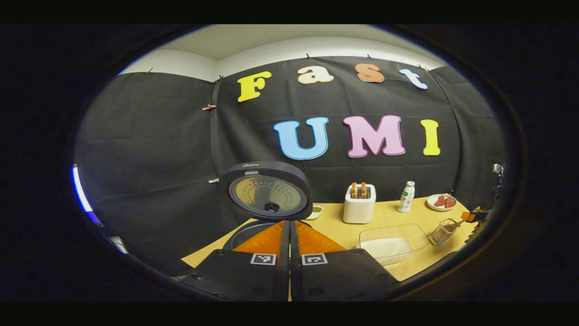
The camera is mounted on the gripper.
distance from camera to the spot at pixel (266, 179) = 33.7cm
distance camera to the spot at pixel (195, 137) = 90.6cm
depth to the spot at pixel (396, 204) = 61.6cm
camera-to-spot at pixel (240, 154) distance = 99.9cm
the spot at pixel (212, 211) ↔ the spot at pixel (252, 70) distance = 128.5cm
